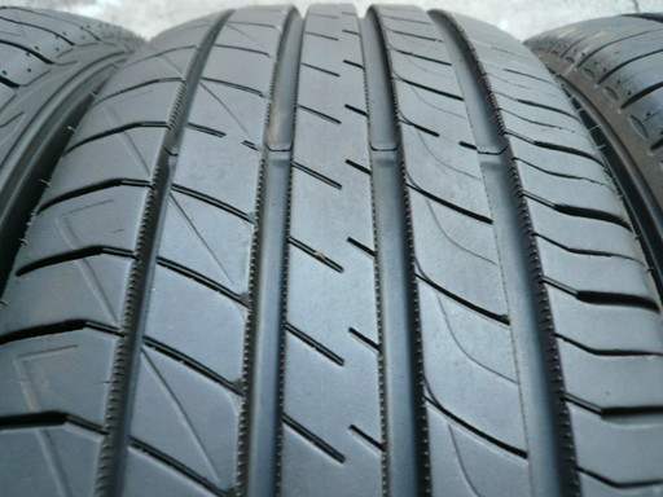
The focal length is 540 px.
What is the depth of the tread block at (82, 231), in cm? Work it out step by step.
Edge pixels: (15, 268), (148, 189)
True span: about 4.8 cm
Apparent span = sqrt((148 - 15)^2 + (268 - 189)^2) = 155 px
Distance = focal length * true span / apparent span = 540 * 4.8 / 155 = 16.7 cm
